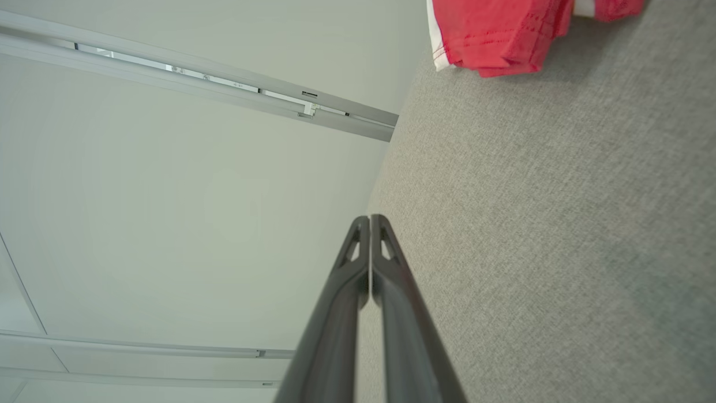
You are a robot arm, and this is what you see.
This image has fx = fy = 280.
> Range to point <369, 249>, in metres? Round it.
The depth is 0.09 m.
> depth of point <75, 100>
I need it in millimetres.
Close to 604 mm.
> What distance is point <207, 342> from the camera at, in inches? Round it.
About 42 in.
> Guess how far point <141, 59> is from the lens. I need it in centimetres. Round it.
Approximately 59 cm.
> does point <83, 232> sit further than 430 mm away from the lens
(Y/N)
Y
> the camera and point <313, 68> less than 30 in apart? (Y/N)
Y
